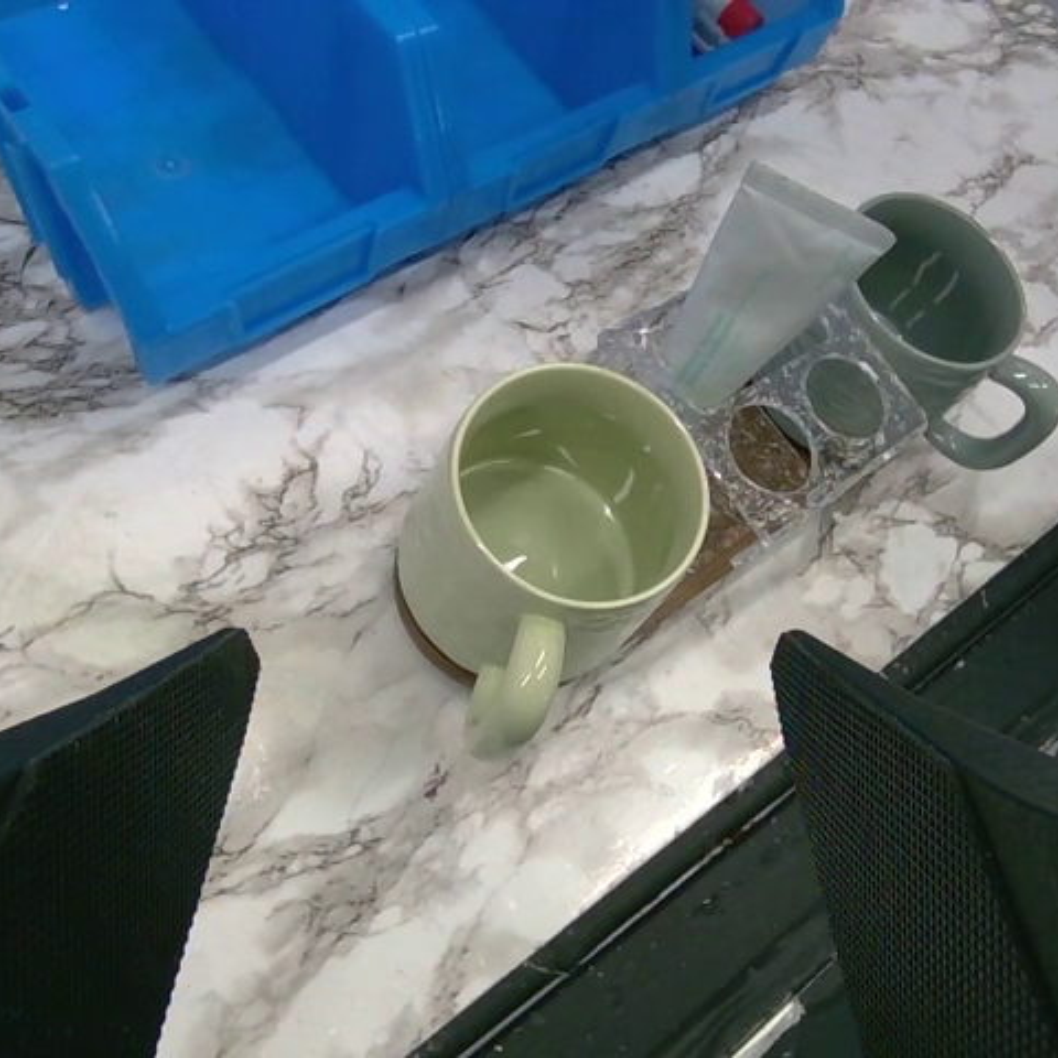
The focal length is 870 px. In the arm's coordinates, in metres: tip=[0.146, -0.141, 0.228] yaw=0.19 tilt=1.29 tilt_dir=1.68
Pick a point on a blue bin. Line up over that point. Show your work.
Blue bin: at (223, 164)
Spot straight below the gripper: (394, 797)
Gap right in the image ≈ -0.106 m
Gap up in the image ≈ 0.300 m
Image right, in the arm's axes = (cos(yaw), sin(yaw)) = (cos(0.19), sin(0.19)) = (0.982, 0.189)
Image up, in the arm's axes = (-sin(yaw), cos(yaw)) = (-0.189, 0.982)
Move = gap right × image right + gap up × image up = -0.106 × (0.982, 0.189) + 0.300 × (-0.189, 0.982) = (-0.161, 0.275) m
Goal = tip + move = (0.146, -0.141) + (-0.161, 0.275) = (-0.015, 0.134) m
Distance to move = √((-0.161)² + 0.275²) = 0.319 m
Lined up already (within 0.02 m)? 0.319 ≥ 0.02, so no
